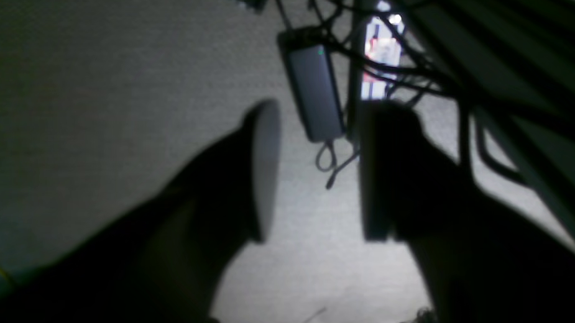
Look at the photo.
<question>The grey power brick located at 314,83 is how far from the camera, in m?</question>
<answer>0.570</answer>
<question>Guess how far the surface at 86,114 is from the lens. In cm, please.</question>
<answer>73.8</answer>
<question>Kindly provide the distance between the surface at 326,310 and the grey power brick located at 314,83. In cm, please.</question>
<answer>88.3</answer>
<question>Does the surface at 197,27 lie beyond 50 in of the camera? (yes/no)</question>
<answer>No.</answer>
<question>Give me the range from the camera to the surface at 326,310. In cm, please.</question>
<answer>116.8</answer>
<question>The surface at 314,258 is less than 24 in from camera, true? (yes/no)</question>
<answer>No.</answer>
